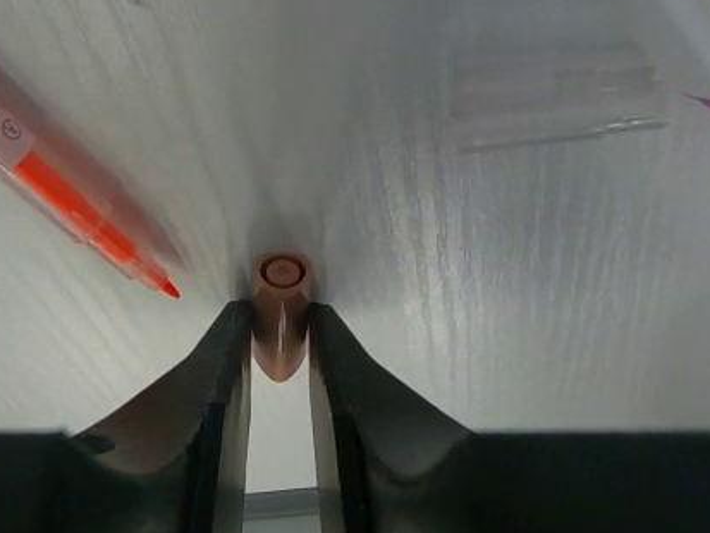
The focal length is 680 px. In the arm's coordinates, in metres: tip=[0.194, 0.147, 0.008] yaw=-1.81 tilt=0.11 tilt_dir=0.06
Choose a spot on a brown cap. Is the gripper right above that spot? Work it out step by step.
Brown cap: at (281, 277)
Going straight down, the gripper lands at: (279, 315)
Offset right in the picture ≈ 0.001 m
Offset up in the picture ≈ 0.015 m
Picture right, in the arm's axes = (cos(yaw), sin(yaw)) = (cos(-1.81), sin(-1.81)) = (-0.237, -0.972)
Picture up, in the arm's axes = (-sin(yaw), cos(yaw)) = (0.972, -0.237)
Move = offset right × picture right + offset up × picture up = 0.001 × (-0.237, -0.972) + 0.015 × (0.972, -0.237) = (0.014, -0.005) m
Target = tip + move = (0.194, 0.147) + (0.014, -0.005) = (0.208, 0.142) m
Length of the move = √(0.014² + (-0.005)²) = 0.015 m
Lined up (within 0.02 m)? 0.015 < 0.02, so yes
